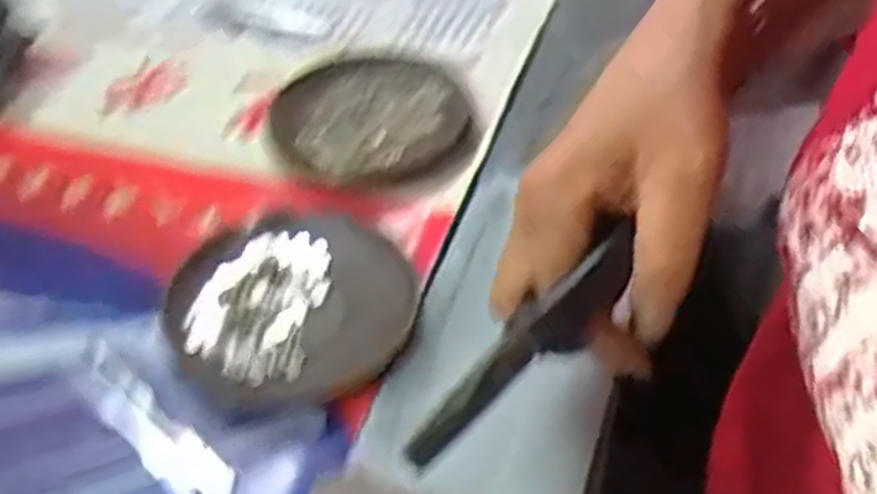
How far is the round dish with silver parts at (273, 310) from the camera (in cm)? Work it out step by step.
Opposite edges: (161, 312), (416, 312)
Actual span parallel to the image plane ≈ 11.8 cm
Span in pixels = 416 - 161 = 255 px
Focal length ≈ 910 px
Depth = focal length * actual span / span in pixels = 910 * 11.8 / 255 = 42.1 cm
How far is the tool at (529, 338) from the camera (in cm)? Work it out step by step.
Opposite edges: (403, 453), (632, 255)
Actual span parallel to the image plane ≈ 10.2 cm
Span in pixels = sqrt((632 - 403)^2 + (453 - 255)^2) = 303 px
Depth = focal length * actual span / span in pixels = 910 * 10.2 / 303 = 30.6 cm
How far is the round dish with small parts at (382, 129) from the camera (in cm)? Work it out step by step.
Opposite edges: (275, 143), (466, 96)
Actual span parallel to the image plane ≈ 11.2 cm
Span in pixels = sqrt((466 - 275)^2 + (143 - 96)^2) = 197 px
Depth = focal length * actual span / span in pixels = 910 * 11.2 / 197 = 51.7 cm
